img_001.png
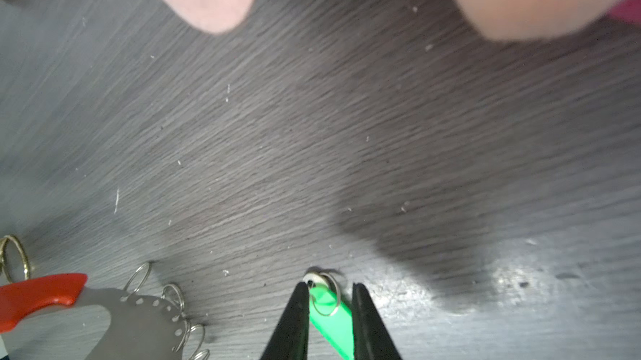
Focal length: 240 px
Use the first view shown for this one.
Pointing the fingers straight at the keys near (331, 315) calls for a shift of 0 cm to the right and 3 cm down.
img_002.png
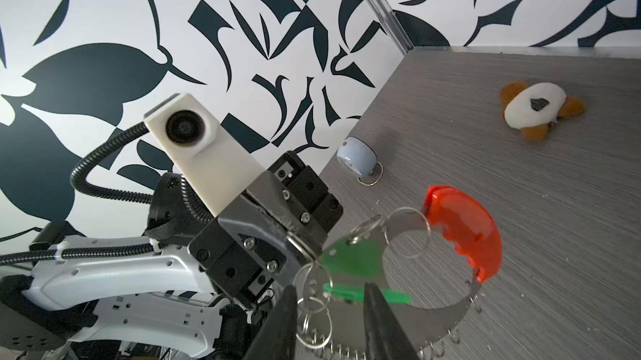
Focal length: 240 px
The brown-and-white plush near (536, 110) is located 41 cm from the end effector's fingertips.
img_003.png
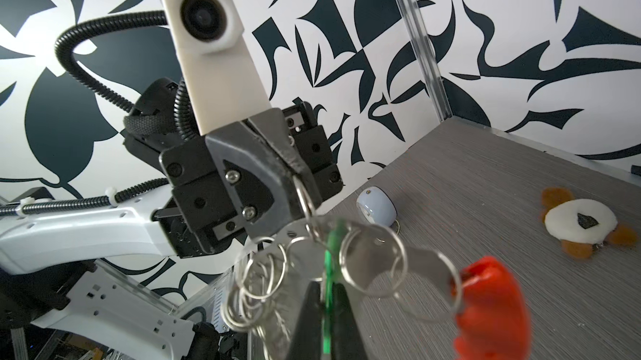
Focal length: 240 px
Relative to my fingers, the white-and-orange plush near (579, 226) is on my right.
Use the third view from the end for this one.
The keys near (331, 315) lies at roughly 12 cm from the camera.
